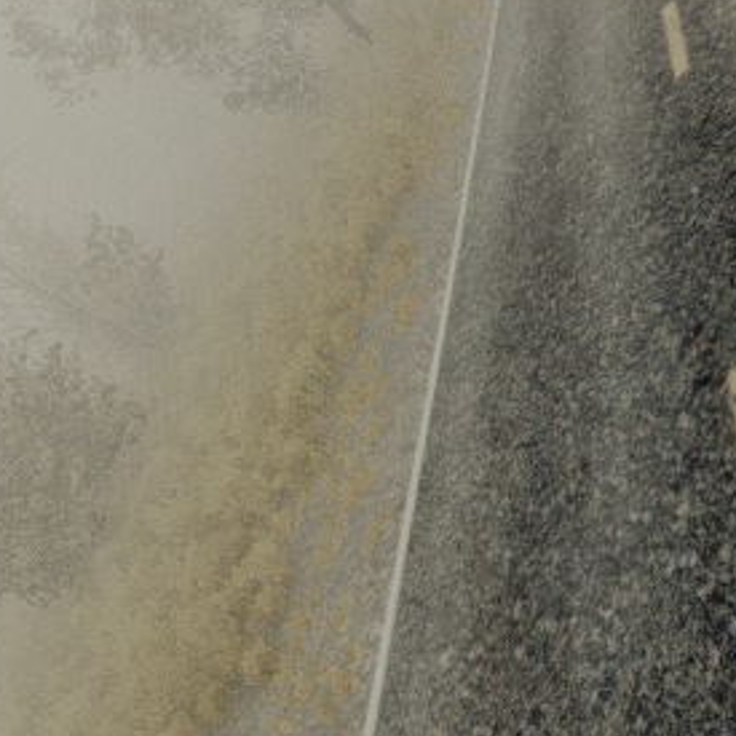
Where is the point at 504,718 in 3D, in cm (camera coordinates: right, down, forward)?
(83, 194, 543)

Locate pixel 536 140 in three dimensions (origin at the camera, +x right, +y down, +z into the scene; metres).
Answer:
(1.95, -2.62, 9.41)

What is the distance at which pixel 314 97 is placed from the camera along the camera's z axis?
89.3 ft

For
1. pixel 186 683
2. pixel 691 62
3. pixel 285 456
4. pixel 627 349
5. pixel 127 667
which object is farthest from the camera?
pixel 127 667

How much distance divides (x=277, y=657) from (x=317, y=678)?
105 cm

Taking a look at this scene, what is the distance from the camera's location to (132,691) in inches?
452

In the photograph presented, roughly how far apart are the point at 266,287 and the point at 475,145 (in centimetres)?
693

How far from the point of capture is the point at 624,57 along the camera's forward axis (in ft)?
27.4

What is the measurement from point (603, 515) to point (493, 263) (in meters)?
3.93

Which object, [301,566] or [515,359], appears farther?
[301,566]

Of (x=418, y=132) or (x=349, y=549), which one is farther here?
(x=418, y=132)

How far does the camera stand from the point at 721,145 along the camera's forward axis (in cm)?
605

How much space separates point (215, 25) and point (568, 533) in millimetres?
20845

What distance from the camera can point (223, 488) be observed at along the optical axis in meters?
13.2

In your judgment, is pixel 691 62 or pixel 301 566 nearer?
pixel 691 62

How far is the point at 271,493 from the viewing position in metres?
11.5

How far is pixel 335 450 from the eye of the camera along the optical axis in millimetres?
10587

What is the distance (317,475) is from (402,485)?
2.37 meters

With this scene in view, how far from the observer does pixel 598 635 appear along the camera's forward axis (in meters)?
5.00

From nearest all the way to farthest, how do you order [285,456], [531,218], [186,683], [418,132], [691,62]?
[691,62] < [531,218] < [186,683] < [285,456] < [418,132]

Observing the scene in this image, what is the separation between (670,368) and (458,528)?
2.25 meters

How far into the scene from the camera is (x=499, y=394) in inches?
289
